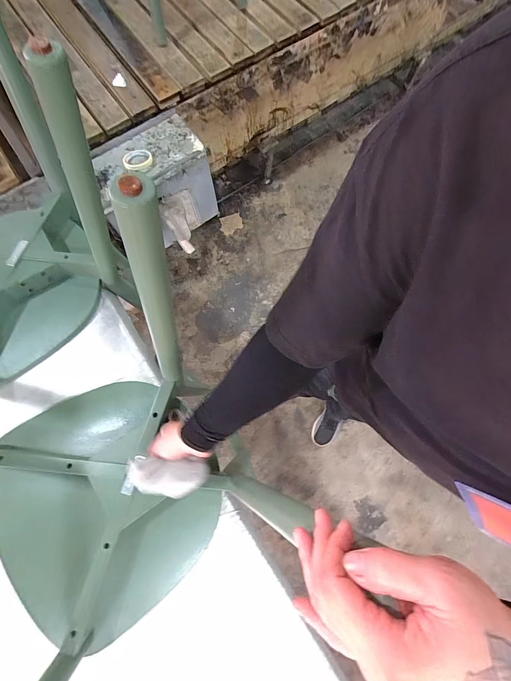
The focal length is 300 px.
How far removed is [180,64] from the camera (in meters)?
1.034

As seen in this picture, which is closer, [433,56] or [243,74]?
[243,74]

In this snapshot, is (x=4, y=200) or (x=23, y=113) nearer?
(x=23, y=113)

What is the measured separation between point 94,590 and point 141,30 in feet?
5.535

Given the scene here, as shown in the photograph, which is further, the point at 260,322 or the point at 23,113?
the point at 260,322

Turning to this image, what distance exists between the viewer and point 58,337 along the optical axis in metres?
0.690

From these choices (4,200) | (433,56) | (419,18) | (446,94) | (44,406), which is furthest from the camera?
(433,56)

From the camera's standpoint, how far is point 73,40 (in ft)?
3.537

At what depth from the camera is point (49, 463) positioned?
53.0 cm

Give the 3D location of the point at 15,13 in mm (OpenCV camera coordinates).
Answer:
(-899, -1225, 1107)

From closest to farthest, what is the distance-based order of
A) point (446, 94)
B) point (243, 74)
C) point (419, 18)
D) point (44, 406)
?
point (446, 94) < point (44, 406) < point (243, 74) < point (419, 18)

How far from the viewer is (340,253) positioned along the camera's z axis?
0.737 feet

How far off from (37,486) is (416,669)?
64.1 cm

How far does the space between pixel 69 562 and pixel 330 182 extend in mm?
1777

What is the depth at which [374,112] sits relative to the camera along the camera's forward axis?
175.4 centimetres

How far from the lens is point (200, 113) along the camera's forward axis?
43.56 inches

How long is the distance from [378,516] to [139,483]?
3.646ft

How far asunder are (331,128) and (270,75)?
2.263 ft

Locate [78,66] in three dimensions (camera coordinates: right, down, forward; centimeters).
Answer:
(-63.8, -98.5, 106.2)

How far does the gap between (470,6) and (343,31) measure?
40.70 inches

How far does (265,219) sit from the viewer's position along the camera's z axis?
5.162 feet

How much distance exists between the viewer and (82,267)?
2.166ft

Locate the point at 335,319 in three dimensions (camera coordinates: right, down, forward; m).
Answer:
(0.072, -0.019, 0.263)
